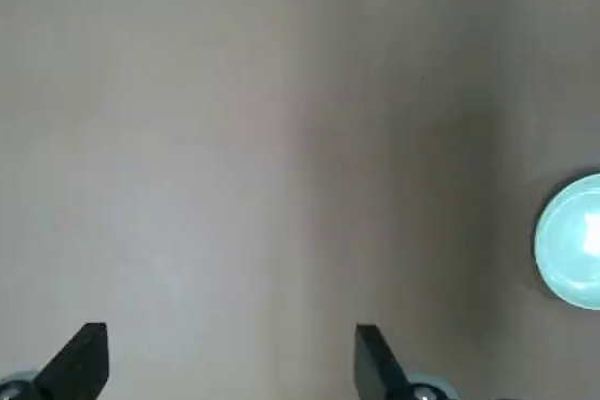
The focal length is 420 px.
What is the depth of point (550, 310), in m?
0.62
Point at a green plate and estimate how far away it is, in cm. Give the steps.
Pixel: (573, 244)
Edges: (566, 182), (566, 301)
Size in pixels = 301 − 182 = 119 px
Physical size ≈ 17.2 cm
Distance from the camera = focal length × physical size / size in pixels = 420 × 17.2 / 119 = 60.7 cm
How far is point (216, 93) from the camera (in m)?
0.59
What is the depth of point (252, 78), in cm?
59.3
